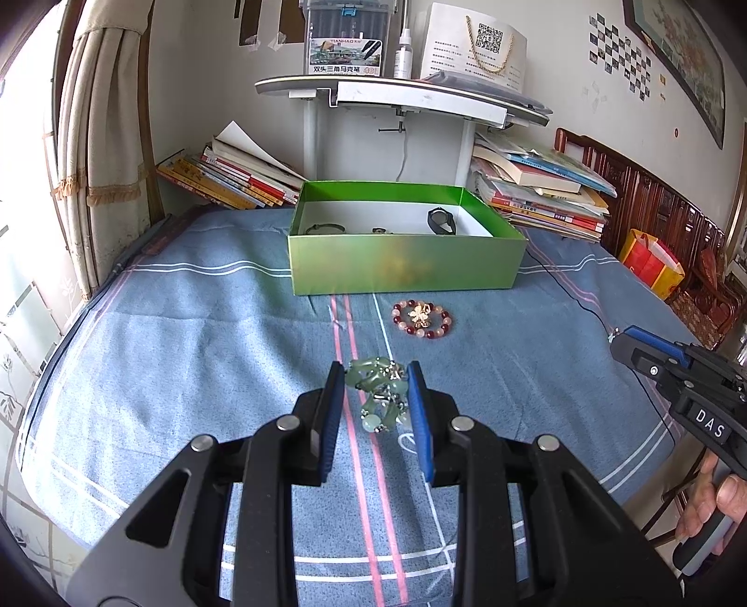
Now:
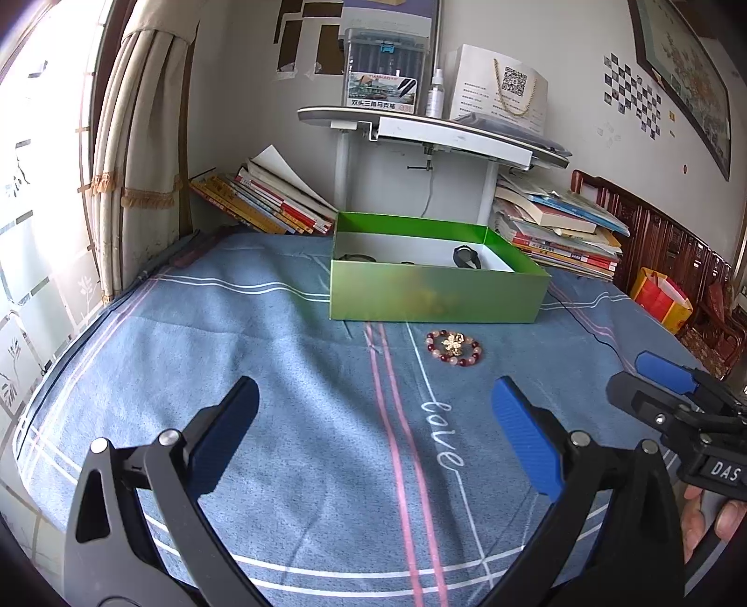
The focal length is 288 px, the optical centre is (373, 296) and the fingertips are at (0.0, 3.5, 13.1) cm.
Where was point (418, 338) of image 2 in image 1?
[385, 310]
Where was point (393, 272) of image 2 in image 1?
[357, 243]
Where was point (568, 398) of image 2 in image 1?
[547, 373]
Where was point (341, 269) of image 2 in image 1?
[302, 244]
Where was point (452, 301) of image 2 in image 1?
[423, 270]
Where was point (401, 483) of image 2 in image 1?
[359, 467]
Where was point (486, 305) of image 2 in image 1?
[458, 271]
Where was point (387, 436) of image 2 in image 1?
[345, 419]
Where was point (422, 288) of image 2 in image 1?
[389, 258]
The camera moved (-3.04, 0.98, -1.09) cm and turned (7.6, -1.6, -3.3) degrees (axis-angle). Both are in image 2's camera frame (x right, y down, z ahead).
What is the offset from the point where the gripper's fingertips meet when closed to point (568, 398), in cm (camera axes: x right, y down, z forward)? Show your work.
In image 1: (547, 373)
Lens distortion: too large to triangulate
Estimated depth ≈ 23.2 cm
Right of the camera ≈ 20.2 cm
Down from the camera ≈ 10.6 cm
Offset = (right, down, depth) - fingertips = (20.2, 10.6, 23.2) - (0.0, 3.5, 13.1) = (20.2, 7.1, 10.1) cm
Between the fingers? no
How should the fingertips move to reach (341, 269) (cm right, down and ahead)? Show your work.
In image 1: (302, 244)
Lens distortion: too large to triangulate
Estimated depth ≈ 28.6 cm
Right of the camera = (x - centre x) × depth / focal length = (341 - 373) × 28.6 / 288 = -3.2 cm
Down from the camera = (y - centre y) × depth / focal length = (269 - 296) × 28.6 / 288 = -2.7 cm
Offset = (right, down, depth) - fingertips = (-3.2, -2.7, 28.6) - (0.0, 3.5, 13.1) = (-3.2, -6.2, 15.5) cm
Between the fingers? no
